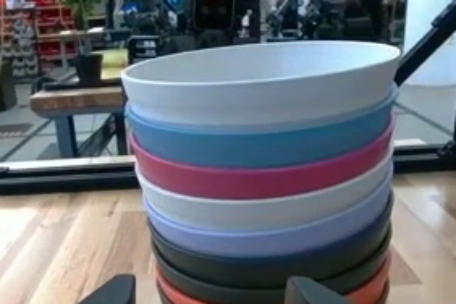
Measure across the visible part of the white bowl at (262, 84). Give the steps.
True size ≈ 13.2 cm
Opposite edges: (126, 93), (394, 77)
Size in pixels = sqrt((394 - 126)^2 + (93 - 77)^2) = 268 px
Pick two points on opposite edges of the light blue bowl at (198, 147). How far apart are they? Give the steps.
True size ≈ 12.4 cm
Opposite edges: (140, 145), (387, 124)
Size in pixels = sqrt((387 - 140)^2 + (145 - 124)^2) = 248 px
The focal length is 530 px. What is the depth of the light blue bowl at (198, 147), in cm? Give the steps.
Depth = focal length * true size / size in pixels = 530 * 12.4 / 248 = 26.5 cm
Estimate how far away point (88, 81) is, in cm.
205.5
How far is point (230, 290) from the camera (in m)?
0.278
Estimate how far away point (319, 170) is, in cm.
25.0
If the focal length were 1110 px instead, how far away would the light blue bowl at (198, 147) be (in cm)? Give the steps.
Depth = focal length * true size / size in pixels = 1110 * 12.4 / 248 = 55.5 cm
